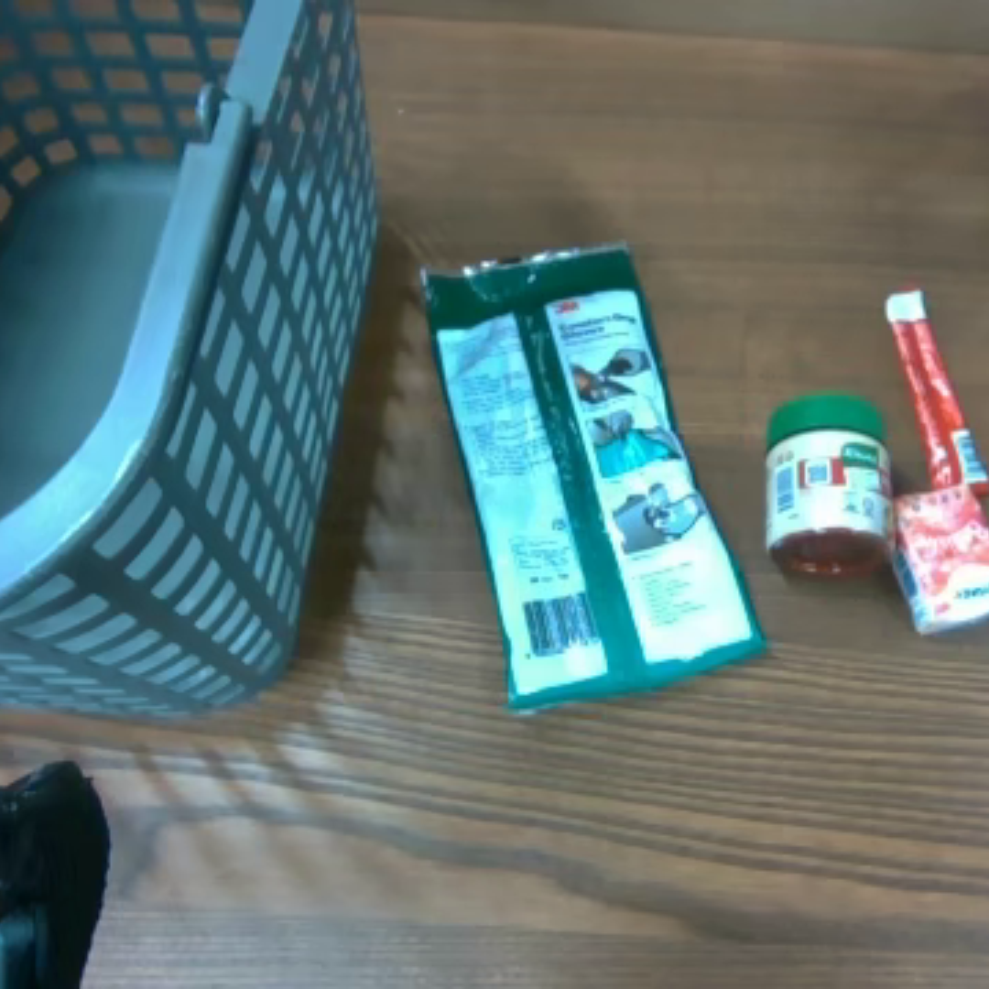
What's the z-distance of the teal packet @ (616, 578) from the camera?
The depth is 48.6 cm.
how wide the teal packet @ (616, 578) is?
Close to 12.3 cm.
How far does the camera sit from the barcode @ (561, 622)?
Its depth is about 47.3 cm.
